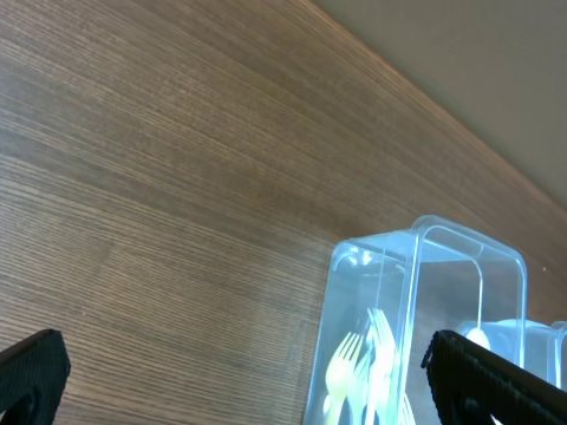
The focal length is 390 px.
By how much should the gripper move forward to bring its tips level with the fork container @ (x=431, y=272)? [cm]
~26.0 cm.

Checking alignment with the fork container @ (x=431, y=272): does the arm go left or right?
Right.

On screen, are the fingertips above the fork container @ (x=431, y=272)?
No.

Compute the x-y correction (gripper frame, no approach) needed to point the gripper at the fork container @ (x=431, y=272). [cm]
19.0 cm to the right, 15.7 cm down.

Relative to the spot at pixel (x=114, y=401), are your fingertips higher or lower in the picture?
Higher.

